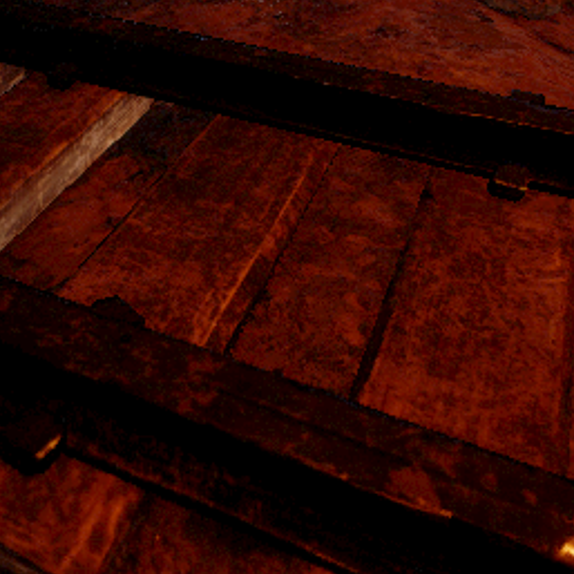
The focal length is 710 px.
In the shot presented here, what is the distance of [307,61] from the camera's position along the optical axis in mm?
1275

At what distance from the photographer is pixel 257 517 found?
726mm

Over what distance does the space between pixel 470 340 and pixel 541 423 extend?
13 cm

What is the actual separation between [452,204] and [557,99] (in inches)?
22.7

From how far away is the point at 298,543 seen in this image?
0.71m

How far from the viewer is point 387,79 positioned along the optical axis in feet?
4.08

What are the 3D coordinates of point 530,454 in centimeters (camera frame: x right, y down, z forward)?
(25, 17, 83)

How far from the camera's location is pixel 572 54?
1.83 m

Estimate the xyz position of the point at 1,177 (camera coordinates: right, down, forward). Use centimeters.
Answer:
(-47, -18, 110)

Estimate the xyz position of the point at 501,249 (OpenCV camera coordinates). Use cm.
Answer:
(30, -6, 108)

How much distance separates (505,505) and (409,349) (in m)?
0.27

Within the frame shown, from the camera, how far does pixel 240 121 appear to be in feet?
4.20

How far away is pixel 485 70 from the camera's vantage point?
1561 millimetres

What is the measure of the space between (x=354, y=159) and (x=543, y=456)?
61cm

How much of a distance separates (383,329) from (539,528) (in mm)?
330

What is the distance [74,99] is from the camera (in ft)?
4.25

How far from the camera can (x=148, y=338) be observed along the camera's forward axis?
0.77 meters
